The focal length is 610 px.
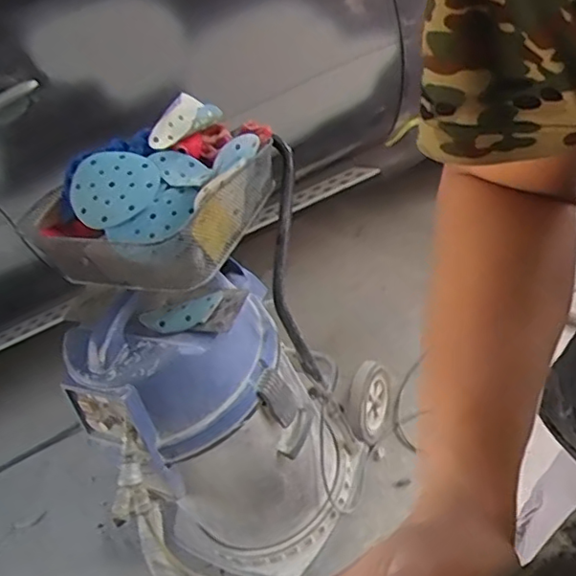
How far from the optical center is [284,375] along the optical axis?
1103 mm

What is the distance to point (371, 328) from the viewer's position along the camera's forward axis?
1719 millimetres

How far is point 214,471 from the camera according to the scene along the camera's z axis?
1.053m

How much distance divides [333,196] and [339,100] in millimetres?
285

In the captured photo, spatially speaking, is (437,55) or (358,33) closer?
(437,55)

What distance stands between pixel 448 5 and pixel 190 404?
0.802 meters

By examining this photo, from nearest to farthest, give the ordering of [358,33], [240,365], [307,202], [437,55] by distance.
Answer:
[437,55], [240,365], [358,33], [307,202]

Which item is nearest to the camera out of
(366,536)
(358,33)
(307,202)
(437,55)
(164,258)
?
(437,55)

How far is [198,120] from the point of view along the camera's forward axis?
3.274 feet

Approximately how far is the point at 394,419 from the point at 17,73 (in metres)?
1.191

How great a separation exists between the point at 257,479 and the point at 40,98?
1.039m

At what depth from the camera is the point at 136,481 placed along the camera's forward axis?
0.939m

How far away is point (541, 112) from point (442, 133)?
0.049 metres

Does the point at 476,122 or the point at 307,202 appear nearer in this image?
the point at 476,122

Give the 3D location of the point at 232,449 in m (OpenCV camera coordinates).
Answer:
(-0.095, 0.277, 1.043)

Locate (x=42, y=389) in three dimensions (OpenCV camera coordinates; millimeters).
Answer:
(-752, 312, 1859)

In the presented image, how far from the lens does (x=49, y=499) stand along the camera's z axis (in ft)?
5.514

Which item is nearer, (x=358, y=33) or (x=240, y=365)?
(x=240, y=365)

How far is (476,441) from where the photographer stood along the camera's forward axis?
0.920ft

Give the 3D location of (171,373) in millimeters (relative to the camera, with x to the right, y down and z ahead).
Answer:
(-178, 131, 930)

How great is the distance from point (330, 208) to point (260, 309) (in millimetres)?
747

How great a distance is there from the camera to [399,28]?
149.8cm

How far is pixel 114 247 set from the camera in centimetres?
87.6
